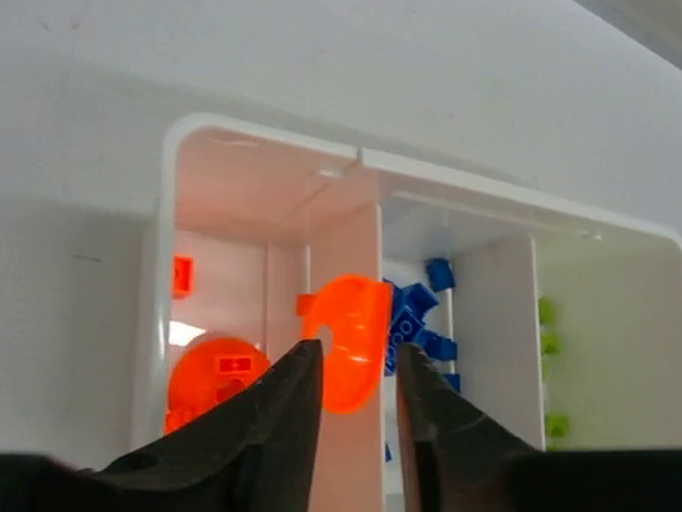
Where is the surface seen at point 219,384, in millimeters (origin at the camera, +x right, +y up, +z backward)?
(-50, -53, -245)

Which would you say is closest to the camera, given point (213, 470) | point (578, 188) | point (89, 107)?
point (213, 470)

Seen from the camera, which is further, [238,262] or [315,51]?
[315,51]

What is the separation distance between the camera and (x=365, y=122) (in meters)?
0.330

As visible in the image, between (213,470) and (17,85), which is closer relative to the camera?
(213,470)

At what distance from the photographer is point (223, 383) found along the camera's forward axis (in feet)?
0.807

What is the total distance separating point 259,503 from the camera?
3.07 inches

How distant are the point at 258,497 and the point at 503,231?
0.720 ft

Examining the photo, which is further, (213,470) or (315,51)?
(315,51)

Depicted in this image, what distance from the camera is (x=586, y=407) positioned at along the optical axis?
1.070 feet

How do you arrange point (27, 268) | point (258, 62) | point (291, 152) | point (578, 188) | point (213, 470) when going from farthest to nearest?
point (578, 188), point (258, 62), point (27, 268), point (291, 152), point (213, 470)

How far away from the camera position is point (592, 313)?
32.8 centimetres

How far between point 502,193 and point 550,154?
0.191 meters

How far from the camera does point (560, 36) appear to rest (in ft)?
1.435

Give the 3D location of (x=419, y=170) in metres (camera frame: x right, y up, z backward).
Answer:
(0.029, 0.031, -0.218)

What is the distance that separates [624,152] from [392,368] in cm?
29.1

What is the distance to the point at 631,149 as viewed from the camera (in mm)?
455

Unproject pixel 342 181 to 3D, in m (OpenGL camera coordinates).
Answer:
(0.001, 0.027, -0.220)

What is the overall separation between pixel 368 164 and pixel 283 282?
0.093 m

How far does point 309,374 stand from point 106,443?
14.5 cm

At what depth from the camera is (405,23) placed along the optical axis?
36.1 cm

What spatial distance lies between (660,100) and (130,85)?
1.417 feet

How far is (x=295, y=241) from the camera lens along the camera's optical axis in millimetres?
285
